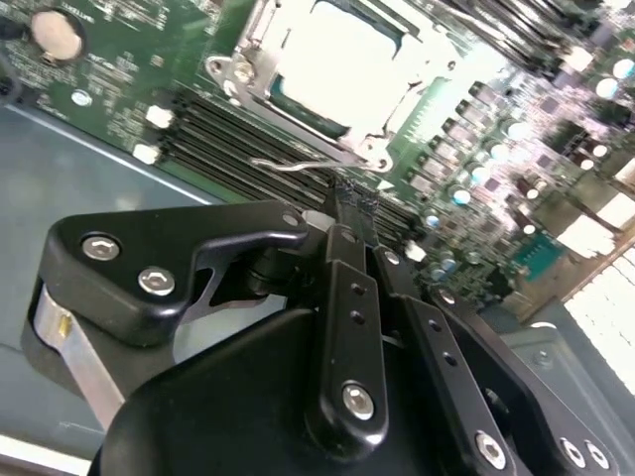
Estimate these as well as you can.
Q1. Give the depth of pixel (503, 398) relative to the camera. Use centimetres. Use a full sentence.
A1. The distance from the camera to pixel (503, 398) is 9.3 cm.

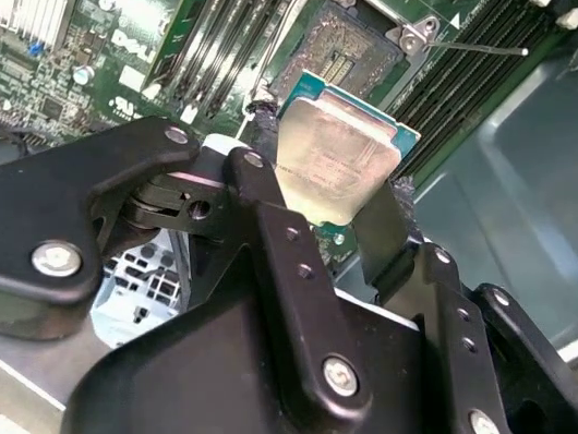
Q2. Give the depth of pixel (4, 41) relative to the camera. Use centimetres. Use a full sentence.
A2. The distance from the camera to pixel (4, 41) is 23.7 cm.

